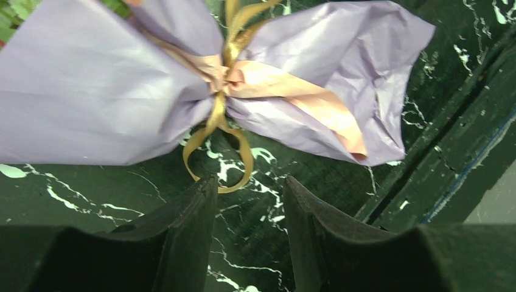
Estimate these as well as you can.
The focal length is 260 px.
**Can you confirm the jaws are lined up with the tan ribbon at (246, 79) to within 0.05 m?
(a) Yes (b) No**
a

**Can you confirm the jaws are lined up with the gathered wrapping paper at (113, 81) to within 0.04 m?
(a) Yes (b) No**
b

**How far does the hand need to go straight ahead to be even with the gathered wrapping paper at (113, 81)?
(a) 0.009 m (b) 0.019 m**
b

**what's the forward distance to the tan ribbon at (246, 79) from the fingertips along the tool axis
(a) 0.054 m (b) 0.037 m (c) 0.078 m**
a

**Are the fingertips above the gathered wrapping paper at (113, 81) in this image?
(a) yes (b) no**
b

